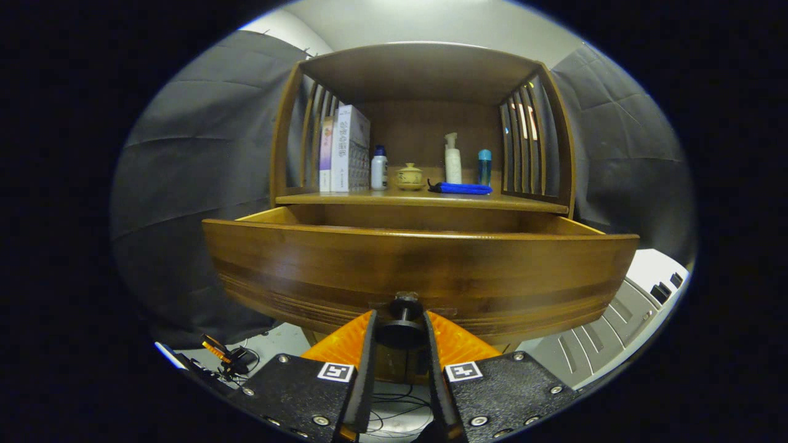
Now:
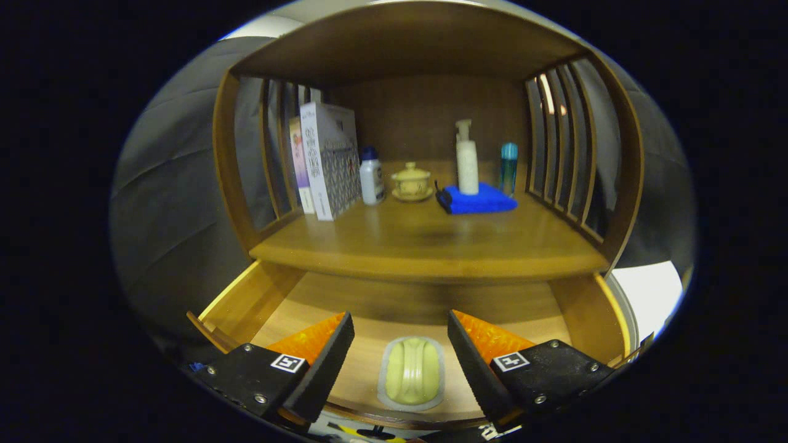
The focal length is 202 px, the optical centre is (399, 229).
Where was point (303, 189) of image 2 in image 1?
[323, 171]
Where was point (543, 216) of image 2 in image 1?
[513, 197]
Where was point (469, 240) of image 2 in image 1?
[455, 199]
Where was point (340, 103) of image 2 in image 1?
[362, 112]
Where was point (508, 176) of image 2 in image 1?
[484, 172]
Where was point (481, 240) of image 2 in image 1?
[465, 197]
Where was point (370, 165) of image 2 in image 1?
[380, 158]
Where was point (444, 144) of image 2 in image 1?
[436, 155]
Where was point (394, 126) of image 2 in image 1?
[398, 138]
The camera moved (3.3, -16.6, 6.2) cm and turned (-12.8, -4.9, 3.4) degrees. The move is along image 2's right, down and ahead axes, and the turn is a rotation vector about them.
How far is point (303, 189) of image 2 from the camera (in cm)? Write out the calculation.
Same point in image 1: (323, 171)
Lens distortion: too large to triangulate
Depth by eye ≈ 37.4 cm
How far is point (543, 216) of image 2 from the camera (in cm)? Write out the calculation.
Same point in image 1: (513, 197)
Lens distortion: too large to triangulate
Depth by eye ≈ 30.8 cm
